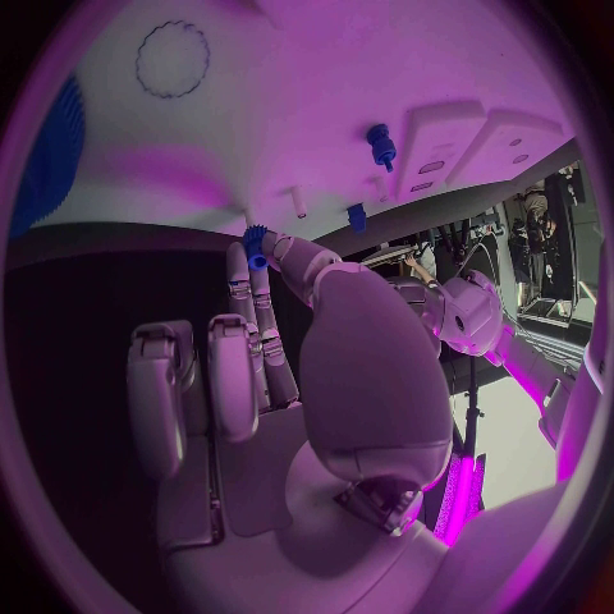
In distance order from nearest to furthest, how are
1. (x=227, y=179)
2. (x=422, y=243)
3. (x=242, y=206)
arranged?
(x=227, y=179)
(x=242, y=206)
(x=422, y=243)

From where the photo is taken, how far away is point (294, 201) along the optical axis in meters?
0.12

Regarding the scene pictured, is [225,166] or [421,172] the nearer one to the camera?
[225,166]

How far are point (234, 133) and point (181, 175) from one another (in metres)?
0.04

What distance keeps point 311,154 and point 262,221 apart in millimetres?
83

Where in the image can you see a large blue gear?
[51, 155]

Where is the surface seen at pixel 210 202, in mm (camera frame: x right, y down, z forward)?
(-63, -57, 101)

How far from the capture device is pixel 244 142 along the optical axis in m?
0.07

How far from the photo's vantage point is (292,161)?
0.300 feet

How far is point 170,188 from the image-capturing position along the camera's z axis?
0.07 m

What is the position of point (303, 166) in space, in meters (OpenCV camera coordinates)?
(0.001, -0.073, 0.099)

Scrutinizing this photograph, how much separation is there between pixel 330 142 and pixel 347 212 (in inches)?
4.93

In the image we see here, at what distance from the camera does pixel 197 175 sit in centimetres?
7.3

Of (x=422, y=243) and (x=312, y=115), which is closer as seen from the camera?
(x=312, y=115)

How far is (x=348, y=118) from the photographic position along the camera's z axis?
66 mm

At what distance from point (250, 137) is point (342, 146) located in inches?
2.19

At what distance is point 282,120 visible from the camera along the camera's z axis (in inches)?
2.41

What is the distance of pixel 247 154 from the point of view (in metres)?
0.07
